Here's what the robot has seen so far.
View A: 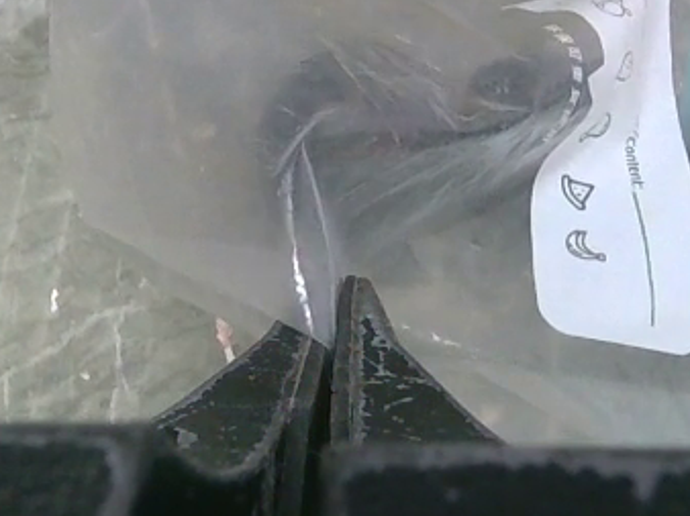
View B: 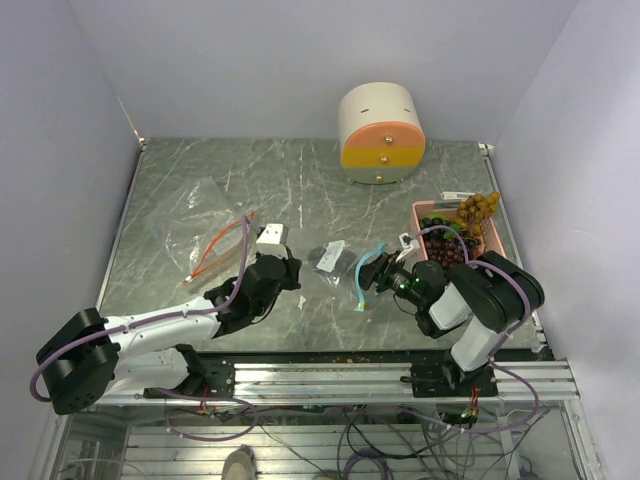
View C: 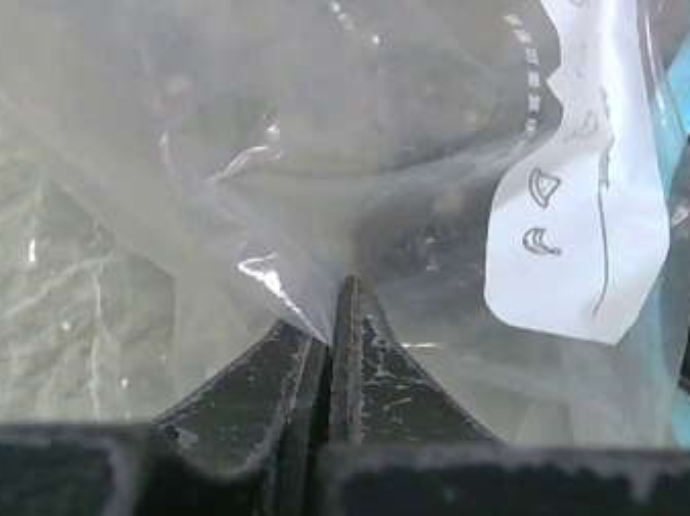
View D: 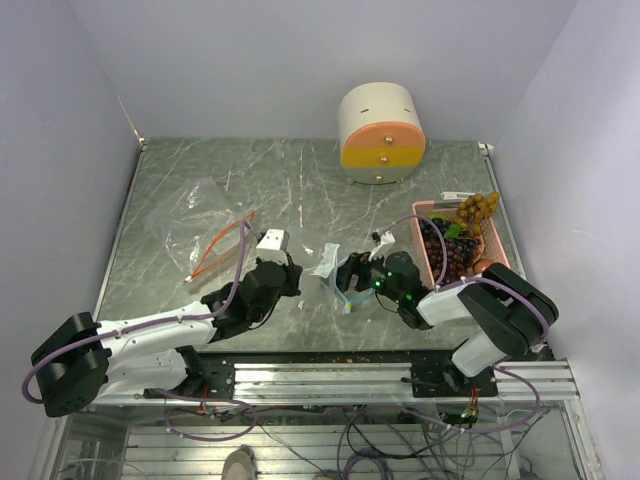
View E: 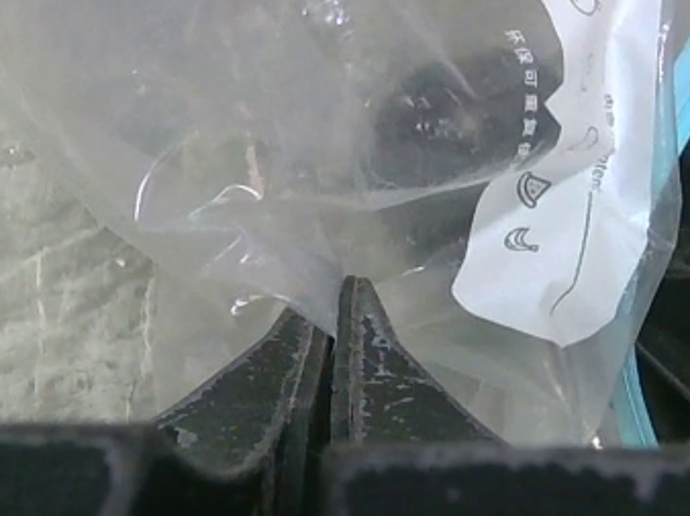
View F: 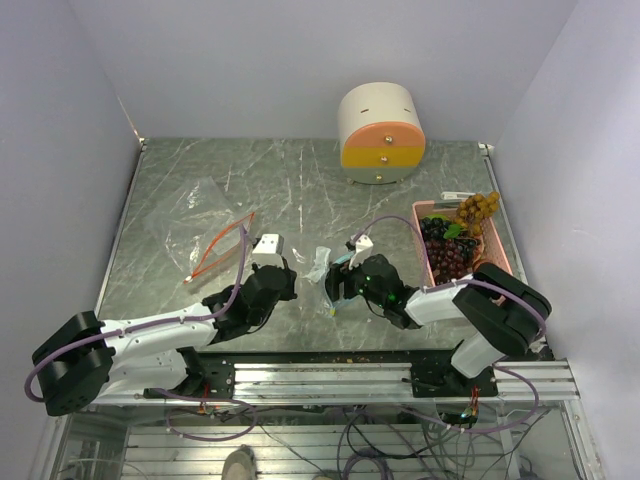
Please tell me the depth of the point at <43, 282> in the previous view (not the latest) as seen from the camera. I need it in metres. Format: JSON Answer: {"answer_m": 0.226}
